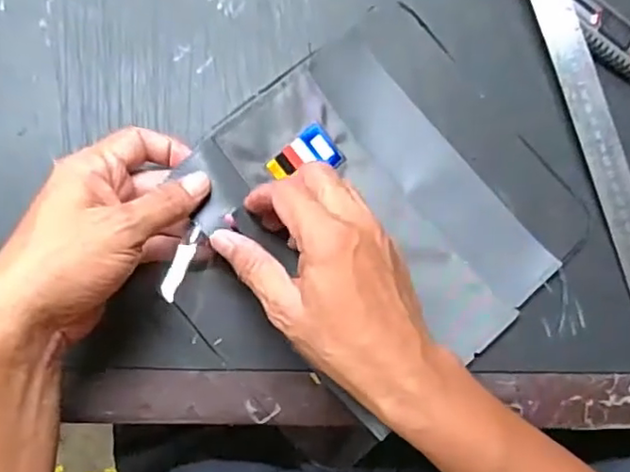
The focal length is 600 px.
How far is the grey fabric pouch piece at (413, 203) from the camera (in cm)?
40.0
